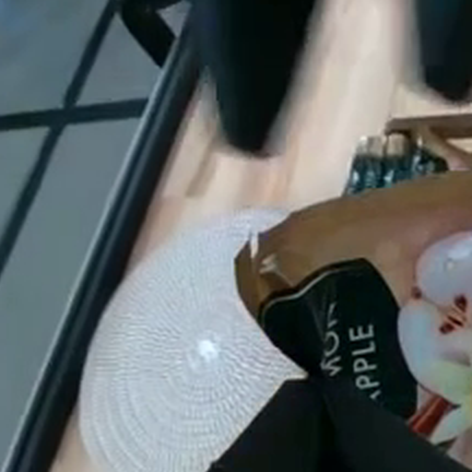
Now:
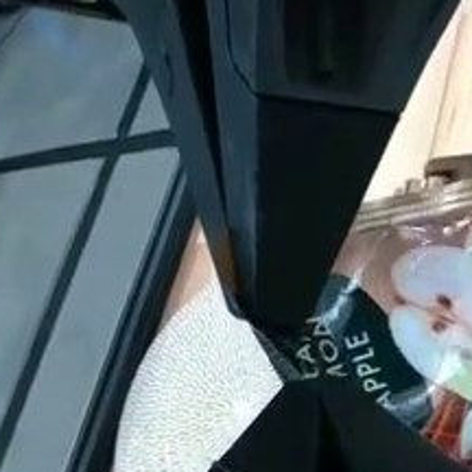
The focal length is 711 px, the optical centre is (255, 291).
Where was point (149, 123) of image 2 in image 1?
[98, 94]
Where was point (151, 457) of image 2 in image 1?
[117, 393]
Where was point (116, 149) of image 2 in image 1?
[62, 119]
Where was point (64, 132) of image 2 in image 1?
[8, 99]
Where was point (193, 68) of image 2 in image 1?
moved
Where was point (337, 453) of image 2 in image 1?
on the gripper
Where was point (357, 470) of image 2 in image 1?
on the gripper
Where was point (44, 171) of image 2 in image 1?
out of view
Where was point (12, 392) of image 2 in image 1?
out of view
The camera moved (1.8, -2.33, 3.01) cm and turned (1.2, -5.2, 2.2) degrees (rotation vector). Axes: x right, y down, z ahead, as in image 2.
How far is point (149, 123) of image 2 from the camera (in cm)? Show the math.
Match in image 1: (98, 94)
Lens distortion: small
With the camera's turn undone = (98, 94) rotated by (-1.2, 5.2, -2.2) degrees = (158, 118)
Parallax in x = 158 - 149 = 9 px, too small to triangulate
Estimated depth: about 224.7 cm
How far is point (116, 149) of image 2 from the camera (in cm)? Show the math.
Match in image 1: (62, 119)
Lens distortion: small
With the camera's turn undone = (62, 119) rotated by (-1.2, 5.2, -2.2) degrees = (125, 144)
Parallax in x = 125 - 116 = 9 px, too small to triangulate
Estimated depth: about 230.0 cm
